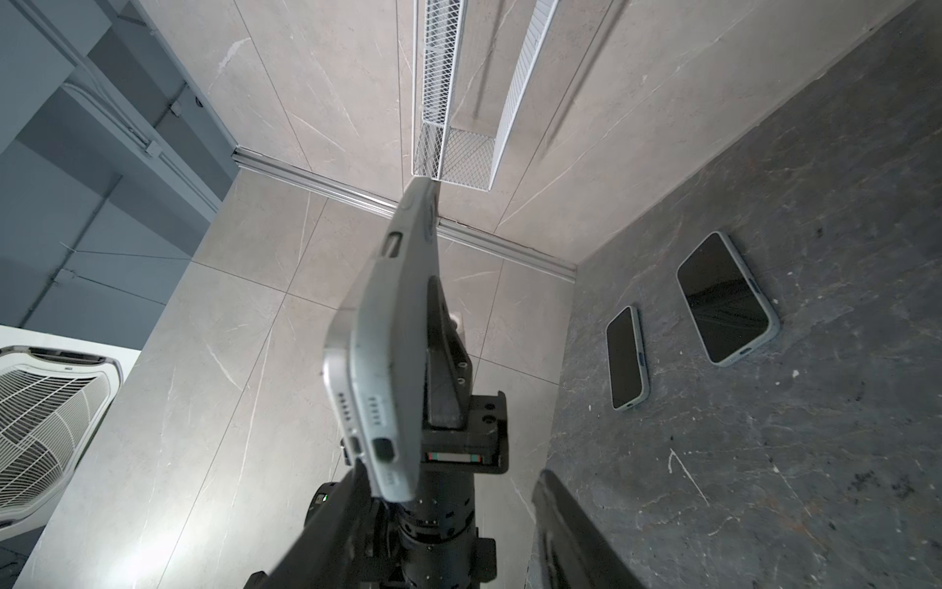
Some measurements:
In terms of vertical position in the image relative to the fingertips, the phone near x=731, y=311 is further up.
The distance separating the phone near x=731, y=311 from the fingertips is 398 millimeters.
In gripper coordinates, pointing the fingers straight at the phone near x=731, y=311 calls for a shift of 304 millimeters to the right and 85 millimeters down.
